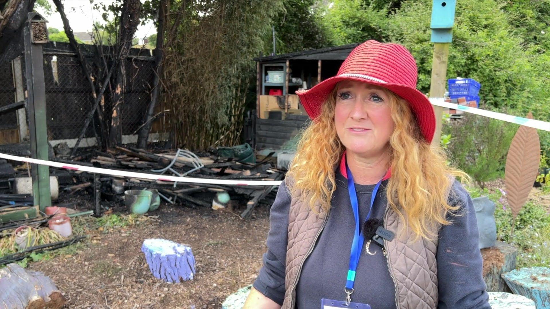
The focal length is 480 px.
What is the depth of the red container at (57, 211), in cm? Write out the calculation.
Endpoints: (45, 211), (66, 209)
True size: about 24.1 cm
Apparent size = sqrt((66 - 45)^2 + (211 - 209)^2) = 21 px
Depth = focal length * true size / apparent size = 480 * 24.1 / 21 = 550.9 cm
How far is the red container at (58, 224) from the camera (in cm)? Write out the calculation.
Endpoints: (48, 226), (71, 226)
True size: about 24.4 cm
Apparent size = 71 - 48 = 23 px
Depth = focal length * true size / apparent size = 480 * 24.4 / 23 = 509.2 cm
